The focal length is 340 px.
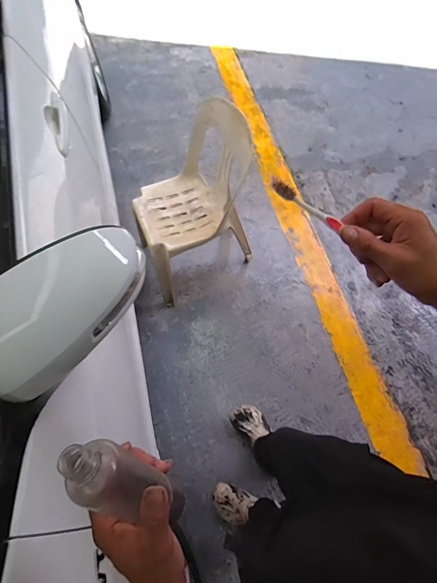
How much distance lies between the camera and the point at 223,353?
1.679m

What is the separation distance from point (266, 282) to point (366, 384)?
27.68 inches

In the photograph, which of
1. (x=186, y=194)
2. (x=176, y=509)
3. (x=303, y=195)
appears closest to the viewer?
(x=176, y=509)

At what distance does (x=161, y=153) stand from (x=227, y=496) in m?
2.063

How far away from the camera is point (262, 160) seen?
226.6 centimetres

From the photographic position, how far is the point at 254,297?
1.810 meters

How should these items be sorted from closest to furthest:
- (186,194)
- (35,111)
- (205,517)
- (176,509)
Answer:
(176,509), (35,111), (205,517), (186,194)

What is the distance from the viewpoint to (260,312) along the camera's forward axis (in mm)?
1765

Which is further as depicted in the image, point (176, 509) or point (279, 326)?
point (279, 326)

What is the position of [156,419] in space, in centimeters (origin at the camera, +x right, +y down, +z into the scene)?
(-27.9, 57.6, 152.2)

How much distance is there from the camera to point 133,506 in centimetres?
28.6

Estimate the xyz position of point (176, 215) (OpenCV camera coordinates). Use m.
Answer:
(-0.191, -0.348, 1.543)

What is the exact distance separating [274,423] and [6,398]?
1.281 metres

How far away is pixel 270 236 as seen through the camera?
1.956 m

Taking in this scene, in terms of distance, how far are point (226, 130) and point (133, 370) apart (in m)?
0.930

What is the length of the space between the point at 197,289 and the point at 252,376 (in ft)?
1.793

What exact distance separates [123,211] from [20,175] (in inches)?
51.76

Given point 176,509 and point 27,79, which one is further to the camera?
point 27,79

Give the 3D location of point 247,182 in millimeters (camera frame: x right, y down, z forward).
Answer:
(188, -699, 2173)

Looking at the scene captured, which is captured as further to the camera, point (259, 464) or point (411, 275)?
point (259, 464)

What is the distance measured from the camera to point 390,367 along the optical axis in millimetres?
1601

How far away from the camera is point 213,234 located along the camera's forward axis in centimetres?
144.9

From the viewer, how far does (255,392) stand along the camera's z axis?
1586 millimetres
